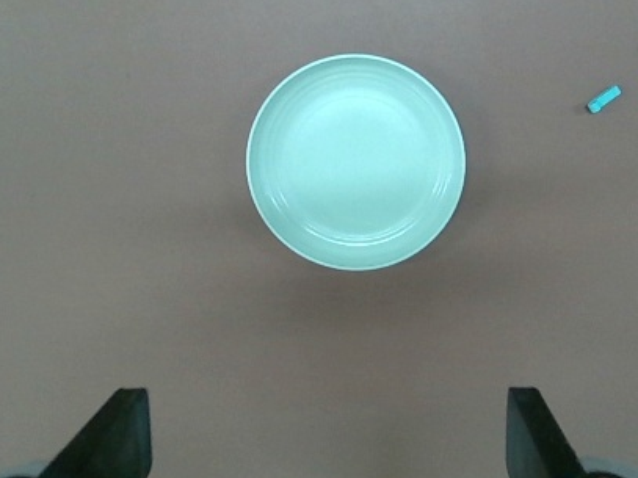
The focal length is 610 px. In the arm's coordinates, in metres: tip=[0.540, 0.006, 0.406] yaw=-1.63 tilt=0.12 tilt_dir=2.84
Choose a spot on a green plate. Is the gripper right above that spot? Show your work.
Green plate: pixel (355, 157)
Going straight down, the gripper lands at: (369, 150)
Error right in the image ≈ -0.014 m
Error up in the image ≈ -0.006 m
Image right, in the arm's axes = (cos(yaw), sin(yaw)) = (cos(-1.63), sin(-1.63)) = (-0.059, -0.998)
Image up, in the arm's axes = (-sin(yaw), cos(yaw)) = (0.998, -0.059)
Move = error right × image right + error up × image up = -0.014 × (-0.059, -0.998) + (-0.006) × (0.998, -0.059) = (-0.005, 0.014) m
Goal = tip + move = (0.540, 0.006) + (-0.005, 0.014) = (0.535, 0.020) m
Distance to move = √((-0.005)² + 0.014²) = 0.015 m
Lined up (within 0.02 m)? 0.015 < 0.02, so yes
